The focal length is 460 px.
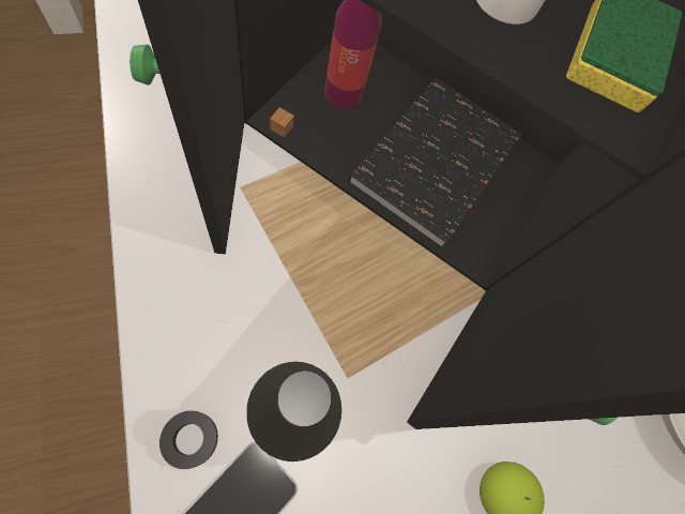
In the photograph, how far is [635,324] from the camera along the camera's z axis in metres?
0.243

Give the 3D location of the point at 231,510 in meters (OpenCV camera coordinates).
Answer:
(-0.118, 0.270, 0.489)

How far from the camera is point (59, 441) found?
4.036 ft

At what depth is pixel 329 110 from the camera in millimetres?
700

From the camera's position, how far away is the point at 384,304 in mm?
606

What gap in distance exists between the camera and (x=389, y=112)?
0.715 meters

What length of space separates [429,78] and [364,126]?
0.155 metres

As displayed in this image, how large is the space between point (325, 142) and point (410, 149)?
12.5cm

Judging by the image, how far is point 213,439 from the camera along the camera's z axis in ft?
1.644

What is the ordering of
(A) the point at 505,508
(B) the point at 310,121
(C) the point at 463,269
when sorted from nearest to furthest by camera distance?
(A) the point at 505,508 < (C) the point at 463,269 < (B) the point at 310,121

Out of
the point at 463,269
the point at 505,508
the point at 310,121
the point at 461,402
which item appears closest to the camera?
the point at 461,402

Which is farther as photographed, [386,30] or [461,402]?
[386,30]

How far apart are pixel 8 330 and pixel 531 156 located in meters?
1.433

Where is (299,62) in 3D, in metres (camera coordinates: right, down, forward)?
(-0.066, -0.297, 0.701)

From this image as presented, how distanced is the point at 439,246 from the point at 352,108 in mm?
254

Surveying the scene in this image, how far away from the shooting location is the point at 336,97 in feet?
2.253

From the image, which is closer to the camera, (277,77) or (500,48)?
(500,48)

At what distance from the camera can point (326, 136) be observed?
0.682m

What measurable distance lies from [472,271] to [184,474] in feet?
1.430

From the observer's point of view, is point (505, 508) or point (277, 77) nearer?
point (505, 508)

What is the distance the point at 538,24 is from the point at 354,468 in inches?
19.39

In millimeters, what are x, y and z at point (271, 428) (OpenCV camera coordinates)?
(-51, 122, 327)

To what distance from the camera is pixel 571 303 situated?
33.8 cm
